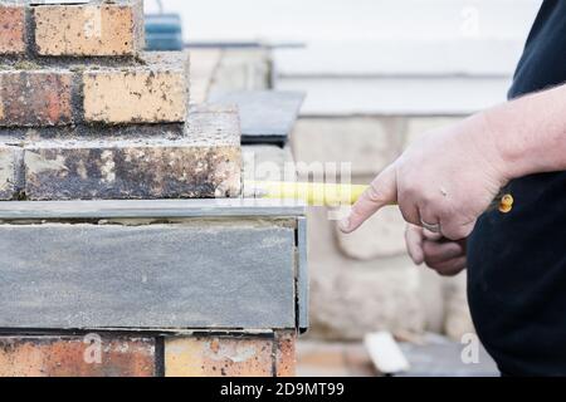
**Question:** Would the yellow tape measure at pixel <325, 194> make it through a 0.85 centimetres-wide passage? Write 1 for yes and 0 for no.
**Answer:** 0

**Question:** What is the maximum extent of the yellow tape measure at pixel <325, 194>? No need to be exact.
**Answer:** 28 centimetres or so.

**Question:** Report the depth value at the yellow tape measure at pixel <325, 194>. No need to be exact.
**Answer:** Somewhere near 160 centimetres.

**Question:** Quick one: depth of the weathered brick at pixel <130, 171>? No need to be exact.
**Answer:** 150 centimetres or so.

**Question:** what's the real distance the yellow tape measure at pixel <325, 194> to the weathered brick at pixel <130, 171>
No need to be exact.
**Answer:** Approximately 22 centimetres.

